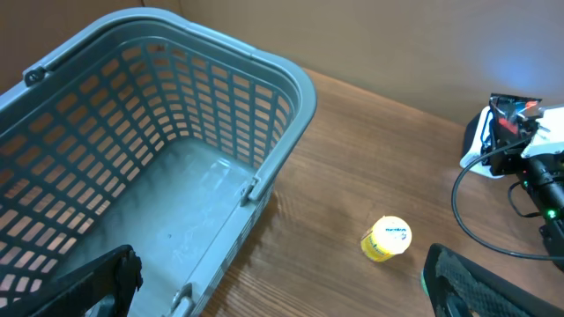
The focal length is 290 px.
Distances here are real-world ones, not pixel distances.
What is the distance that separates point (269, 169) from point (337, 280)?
31.3cm

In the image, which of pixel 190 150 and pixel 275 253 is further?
pixel 190 150

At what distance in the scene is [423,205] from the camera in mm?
560

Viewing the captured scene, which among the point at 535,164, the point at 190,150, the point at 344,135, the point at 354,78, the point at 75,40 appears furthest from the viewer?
the point at 354,78

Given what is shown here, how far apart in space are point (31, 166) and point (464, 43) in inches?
28.41

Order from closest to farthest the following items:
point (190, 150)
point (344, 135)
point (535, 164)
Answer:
point (535, 164)
point (190, 150)
point (344, 135)

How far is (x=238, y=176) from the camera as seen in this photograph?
0.542 meters

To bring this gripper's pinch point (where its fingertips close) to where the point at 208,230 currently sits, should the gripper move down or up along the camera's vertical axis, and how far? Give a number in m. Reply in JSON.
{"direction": "down", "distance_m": 0.088}

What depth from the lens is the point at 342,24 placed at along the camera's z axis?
618 mm

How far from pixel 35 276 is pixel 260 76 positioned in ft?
1.402

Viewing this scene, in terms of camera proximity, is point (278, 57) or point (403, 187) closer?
point (278, 57)

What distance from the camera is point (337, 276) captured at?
1.594ft

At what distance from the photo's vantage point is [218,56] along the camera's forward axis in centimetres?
37.2

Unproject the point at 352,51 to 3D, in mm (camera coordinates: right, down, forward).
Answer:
(164, -250, 661)

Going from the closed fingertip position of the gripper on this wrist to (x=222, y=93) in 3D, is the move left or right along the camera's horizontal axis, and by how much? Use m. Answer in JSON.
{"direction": "left", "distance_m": 0.086}

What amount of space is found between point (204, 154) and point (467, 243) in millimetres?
522

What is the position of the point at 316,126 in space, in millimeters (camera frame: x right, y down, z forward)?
(78, -74, 650)

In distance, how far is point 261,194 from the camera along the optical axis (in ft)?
0.831

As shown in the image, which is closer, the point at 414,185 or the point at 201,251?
the point at 201,251

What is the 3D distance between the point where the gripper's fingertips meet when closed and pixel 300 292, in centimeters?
42.1

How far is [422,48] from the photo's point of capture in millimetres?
584

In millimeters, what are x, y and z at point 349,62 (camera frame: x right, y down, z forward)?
(162, -234, 687)

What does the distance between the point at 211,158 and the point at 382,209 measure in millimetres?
347

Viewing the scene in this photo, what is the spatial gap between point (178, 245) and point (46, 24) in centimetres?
45.5

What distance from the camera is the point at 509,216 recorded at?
0.556 m

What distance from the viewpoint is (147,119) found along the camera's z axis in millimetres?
500

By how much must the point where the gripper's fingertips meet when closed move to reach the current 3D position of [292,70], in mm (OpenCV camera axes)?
(12, -136, 236)
